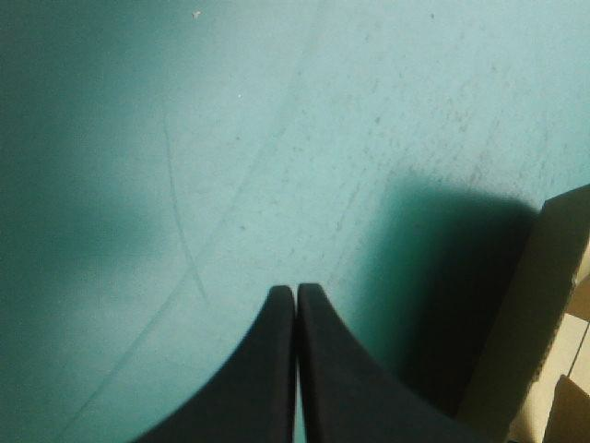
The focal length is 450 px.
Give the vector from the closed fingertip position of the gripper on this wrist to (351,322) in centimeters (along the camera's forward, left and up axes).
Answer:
(17.2, -3.7, -4.8)

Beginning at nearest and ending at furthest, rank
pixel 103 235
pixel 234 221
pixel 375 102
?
1. pixel 103 235
2. pixel 234 221
3. pixel 375 102

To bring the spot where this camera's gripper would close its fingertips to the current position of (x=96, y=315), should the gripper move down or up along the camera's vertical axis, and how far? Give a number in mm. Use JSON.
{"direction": "down", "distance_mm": 26}

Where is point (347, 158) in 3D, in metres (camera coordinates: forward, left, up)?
(0.286, -0.035, 0.025)

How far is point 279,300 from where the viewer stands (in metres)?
0.105

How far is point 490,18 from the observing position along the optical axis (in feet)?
1.090

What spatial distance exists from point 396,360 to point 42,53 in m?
0.274

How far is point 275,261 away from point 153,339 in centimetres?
7.8

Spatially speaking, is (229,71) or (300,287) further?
(229,71)

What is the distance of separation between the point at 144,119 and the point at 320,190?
0.109 m

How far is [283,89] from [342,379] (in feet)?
0.698

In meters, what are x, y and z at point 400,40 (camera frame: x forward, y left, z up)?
(0.299, -0.071, 0.104)

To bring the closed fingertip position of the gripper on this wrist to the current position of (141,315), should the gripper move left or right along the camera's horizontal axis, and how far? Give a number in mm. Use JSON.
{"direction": "left", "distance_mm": 79}

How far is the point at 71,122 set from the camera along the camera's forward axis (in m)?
0.219

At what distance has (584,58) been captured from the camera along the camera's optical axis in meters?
0.379

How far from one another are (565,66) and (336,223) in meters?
0.242

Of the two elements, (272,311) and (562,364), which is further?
(562,364)

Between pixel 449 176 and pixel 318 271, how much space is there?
0.120 meters

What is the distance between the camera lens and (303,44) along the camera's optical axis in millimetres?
269

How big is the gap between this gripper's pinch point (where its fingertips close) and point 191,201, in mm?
140

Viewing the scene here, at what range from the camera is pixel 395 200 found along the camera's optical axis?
0.303 meters

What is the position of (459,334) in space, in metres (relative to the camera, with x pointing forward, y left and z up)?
(0.333, -0.122, -0.098)

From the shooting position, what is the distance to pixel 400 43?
29.9cm

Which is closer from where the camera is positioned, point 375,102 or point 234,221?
point 234,221

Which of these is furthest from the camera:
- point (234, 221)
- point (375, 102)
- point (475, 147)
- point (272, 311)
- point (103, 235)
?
point (475, 147)

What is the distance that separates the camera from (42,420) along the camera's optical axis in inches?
8.67

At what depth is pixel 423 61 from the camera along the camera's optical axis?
308 mm
